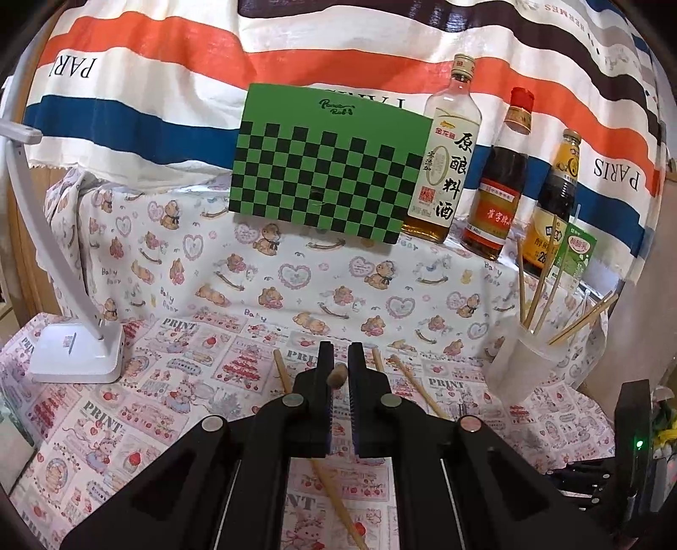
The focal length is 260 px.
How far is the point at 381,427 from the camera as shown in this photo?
0.067m

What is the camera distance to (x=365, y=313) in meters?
0.313

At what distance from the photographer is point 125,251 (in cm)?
27.7

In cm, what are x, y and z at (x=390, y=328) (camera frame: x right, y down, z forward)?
(6.8, 5.9, 32.4)

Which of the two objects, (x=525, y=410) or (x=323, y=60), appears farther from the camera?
(x=525, y=410)

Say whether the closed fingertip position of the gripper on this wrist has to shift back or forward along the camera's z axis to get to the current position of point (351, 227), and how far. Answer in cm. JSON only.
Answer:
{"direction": "forward", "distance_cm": 11.4}

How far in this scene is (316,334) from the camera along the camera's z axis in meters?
0.328

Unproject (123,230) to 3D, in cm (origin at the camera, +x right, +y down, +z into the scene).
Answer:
(-29.4, -7.2, 26.3)

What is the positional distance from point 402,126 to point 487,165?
163 mm

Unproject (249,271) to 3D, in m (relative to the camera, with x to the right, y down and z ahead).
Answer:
(-0.101, -0.013, 0.288)

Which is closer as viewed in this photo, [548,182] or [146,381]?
[146,381]

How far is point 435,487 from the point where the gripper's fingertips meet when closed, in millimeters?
94

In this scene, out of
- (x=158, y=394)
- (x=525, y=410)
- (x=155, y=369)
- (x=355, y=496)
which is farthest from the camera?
(x=525, y=410)

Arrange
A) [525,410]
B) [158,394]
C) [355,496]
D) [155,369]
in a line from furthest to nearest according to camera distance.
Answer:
[525,410] > [155,369] > [158,394] > [355,496]

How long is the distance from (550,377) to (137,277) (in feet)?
2.254

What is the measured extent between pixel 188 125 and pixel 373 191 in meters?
0.232

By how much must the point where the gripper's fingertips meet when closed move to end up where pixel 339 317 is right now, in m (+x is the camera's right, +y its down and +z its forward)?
(0.003, 0.007, 0.185)

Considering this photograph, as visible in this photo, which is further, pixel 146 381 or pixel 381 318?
pixel 381 318

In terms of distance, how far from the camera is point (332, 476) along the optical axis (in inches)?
6.39

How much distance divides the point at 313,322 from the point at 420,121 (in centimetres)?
25.4

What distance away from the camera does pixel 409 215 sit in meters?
0.290

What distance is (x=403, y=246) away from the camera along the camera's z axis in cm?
27.4

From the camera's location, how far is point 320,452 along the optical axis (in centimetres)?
6.1

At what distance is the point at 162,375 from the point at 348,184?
0.851 ft

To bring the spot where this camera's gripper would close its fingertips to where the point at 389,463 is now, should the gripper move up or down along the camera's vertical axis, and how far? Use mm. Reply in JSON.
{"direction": "down", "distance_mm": 120}

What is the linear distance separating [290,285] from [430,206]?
187 mm

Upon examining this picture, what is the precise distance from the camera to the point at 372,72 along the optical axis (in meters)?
0.262
